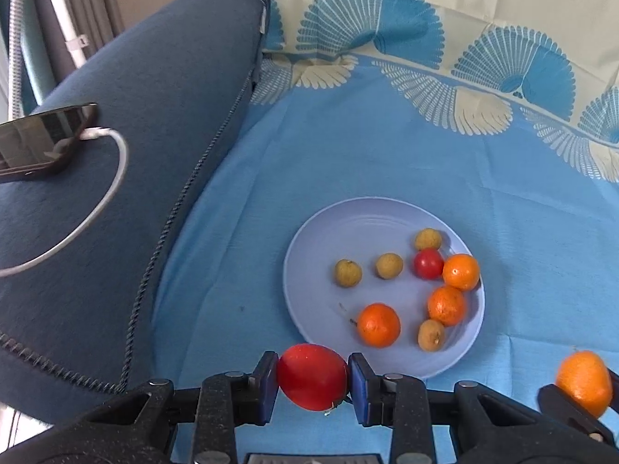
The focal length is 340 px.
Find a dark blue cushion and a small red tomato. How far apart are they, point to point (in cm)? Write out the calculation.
Dark blue cushion: pixel (140, 176), depth ≈ 26.3 cm
Small red tomato: pixel (427, 264), depth ≈ 33.1 cm
Gap across the image ≈ 27.5 cm
Depth gap = 33.1 − 26.3 = 6.8 cm
Straight-line distance = √(gap across the image² + depth gap²) = √(27.5² + 6.8²) = 28.3 cm
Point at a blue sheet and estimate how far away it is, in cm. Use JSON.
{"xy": [509, 246], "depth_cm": 37.7}
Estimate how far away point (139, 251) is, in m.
0.28
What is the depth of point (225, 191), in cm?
38.1
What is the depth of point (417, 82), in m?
0.49
